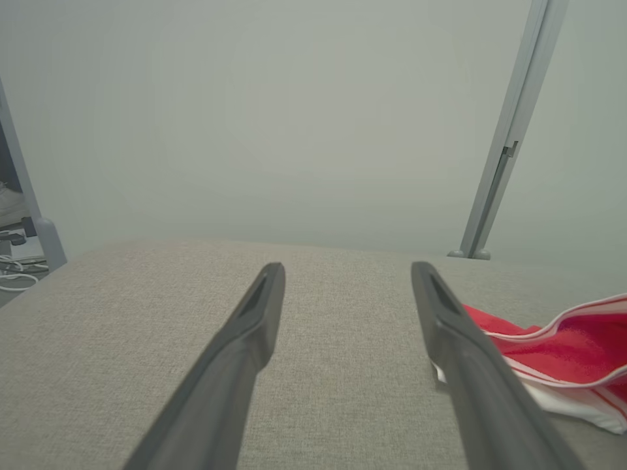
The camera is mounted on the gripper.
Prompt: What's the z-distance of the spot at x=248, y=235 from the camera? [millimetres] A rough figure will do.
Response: ~763 millimetres

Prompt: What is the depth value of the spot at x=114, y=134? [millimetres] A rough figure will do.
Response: ~687 millimetres

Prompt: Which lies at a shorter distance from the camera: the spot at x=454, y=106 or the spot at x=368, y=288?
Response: The spot at x=368, y=288

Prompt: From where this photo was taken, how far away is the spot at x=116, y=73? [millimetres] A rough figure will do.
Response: ~637 millimetres

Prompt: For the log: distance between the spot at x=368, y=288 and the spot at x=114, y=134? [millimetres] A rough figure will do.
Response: ~623 millimetres

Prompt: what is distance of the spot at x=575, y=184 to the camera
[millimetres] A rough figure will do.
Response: ~657 millimetres

